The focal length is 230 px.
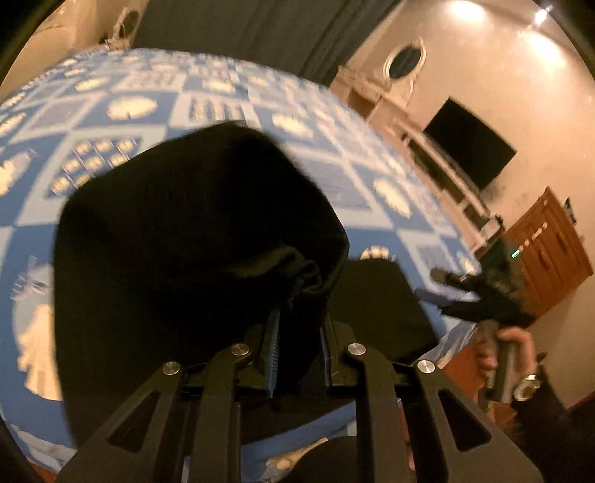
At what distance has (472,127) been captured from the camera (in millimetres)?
1303

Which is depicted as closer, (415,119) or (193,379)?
(193,379)

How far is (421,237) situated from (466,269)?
0.771 ft

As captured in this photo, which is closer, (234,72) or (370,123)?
(234,72)

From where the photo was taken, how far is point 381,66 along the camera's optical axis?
6.925 feet

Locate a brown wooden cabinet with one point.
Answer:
(550, 253)

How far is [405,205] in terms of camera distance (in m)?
0.587

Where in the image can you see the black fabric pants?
[193,230]

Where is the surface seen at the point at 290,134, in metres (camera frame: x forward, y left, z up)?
(0.528, 0.020, 0.287)

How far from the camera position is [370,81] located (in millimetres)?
2233

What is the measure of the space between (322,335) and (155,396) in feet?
0.220

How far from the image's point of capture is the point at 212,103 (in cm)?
47.7

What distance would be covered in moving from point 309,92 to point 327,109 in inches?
9.87

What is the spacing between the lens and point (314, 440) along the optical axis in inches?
6.62

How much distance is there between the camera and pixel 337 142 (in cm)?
64.6

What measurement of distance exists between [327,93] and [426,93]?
1370mm

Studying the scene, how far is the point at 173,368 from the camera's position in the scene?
0.201 feet

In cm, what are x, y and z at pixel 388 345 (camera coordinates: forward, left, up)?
(22.2, -9.9, -10.8)

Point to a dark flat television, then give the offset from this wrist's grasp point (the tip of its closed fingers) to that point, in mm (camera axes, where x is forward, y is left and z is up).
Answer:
(470, 143), offset (1223, -1450, 912)

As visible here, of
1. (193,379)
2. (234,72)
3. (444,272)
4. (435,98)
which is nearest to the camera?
(193,379)
